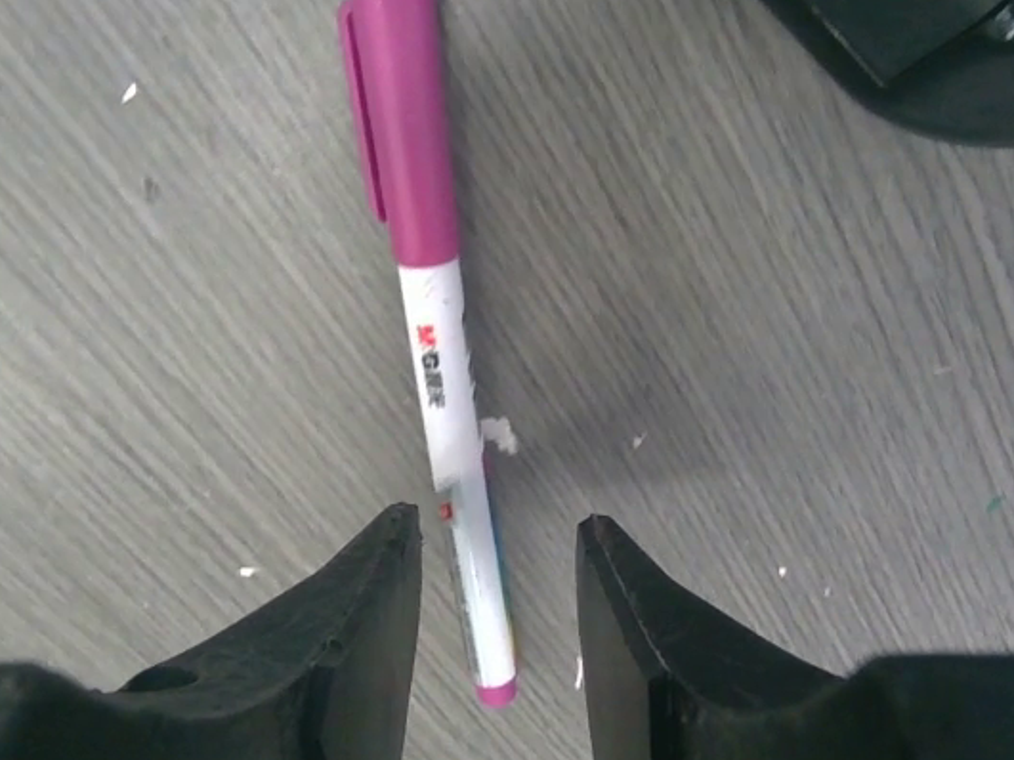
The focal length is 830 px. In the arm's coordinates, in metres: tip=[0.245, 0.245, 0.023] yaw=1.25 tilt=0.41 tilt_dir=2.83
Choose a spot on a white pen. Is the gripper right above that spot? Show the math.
White pen: pixel (388, 12)
Spot straight below the gripper: (495, 505)
Error right in the image ≈ -0.014 m
Error up in the image ≈ 0.084 m
Image right, in the arm's axes = (cos(yaw), sin(yaw)) = (cos(1.25), sin(1.25)) = (0.315, 0.949)
Image up, in the arm's axes = (-sin(yaw), cos(yaw)) = (-0.949, 0.315)
Move = error right * image right + error up * image up = -0.014 * (0.315, 0.949) + 0.084 * (-0.949, 0.315) = (-0.084, 0.013) m
Goal = tip + move = (0.245, 0.245) + (-0.084, 0.013) = (0.161, 0.258) m
Distance to move = sqrt((-0.084)^2 + 0.013^2) = 0.085 m
Lined up (within 0.02 m)? 0.085 >= 0.02, so no
